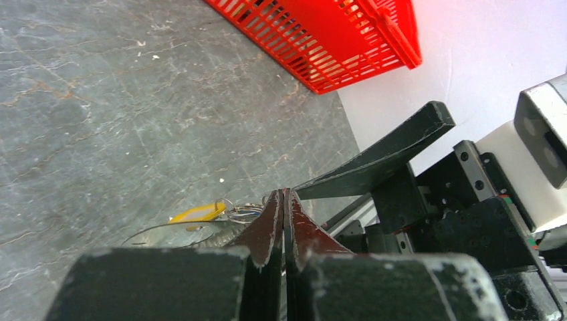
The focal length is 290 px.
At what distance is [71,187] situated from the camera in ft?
0.985

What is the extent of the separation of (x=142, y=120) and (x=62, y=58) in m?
0.106

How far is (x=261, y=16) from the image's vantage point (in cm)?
51.3

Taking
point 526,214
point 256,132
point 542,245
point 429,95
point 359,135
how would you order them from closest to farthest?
point 526,214 < point 542,245 < point 256,132 < point 429,95 < point 359,135

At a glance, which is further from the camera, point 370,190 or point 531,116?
point 370,190

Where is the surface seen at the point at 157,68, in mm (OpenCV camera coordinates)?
(-187, -133, 412)

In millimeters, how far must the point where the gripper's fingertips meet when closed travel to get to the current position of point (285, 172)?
399

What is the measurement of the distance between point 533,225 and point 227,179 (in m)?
0.371

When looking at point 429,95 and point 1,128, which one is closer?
point 1,128

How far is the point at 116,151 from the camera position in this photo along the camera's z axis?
341 mm

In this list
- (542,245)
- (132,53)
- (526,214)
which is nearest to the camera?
(526,214)

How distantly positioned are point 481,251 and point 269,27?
50.2 cm

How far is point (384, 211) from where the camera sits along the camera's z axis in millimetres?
229

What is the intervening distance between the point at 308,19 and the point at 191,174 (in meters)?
0.334

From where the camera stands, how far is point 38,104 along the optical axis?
29.9 centimetres

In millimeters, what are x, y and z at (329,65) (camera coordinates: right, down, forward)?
(87, -199, 602)

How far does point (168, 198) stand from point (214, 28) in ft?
1.064

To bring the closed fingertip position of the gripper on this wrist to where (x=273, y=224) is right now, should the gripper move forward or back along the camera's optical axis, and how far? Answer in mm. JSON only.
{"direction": "back", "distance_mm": 51}

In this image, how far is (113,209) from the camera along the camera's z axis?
1.058ft

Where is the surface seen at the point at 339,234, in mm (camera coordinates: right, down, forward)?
(106, 152, 599)

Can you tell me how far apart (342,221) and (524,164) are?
489mm

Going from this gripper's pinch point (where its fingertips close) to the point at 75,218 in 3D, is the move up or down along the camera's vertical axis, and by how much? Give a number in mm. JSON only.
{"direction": "down", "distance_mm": 41}

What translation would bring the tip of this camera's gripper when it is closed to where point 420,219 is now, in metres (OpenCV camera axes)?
(0.094, 0.022, 0.050)

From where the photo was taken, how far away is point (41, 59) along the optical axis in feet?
1.026

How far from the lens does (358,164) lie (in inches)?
7.97

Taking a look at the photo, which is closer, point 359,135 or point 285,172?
point 285,172

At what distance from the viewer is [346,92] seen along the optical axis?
0.821 m
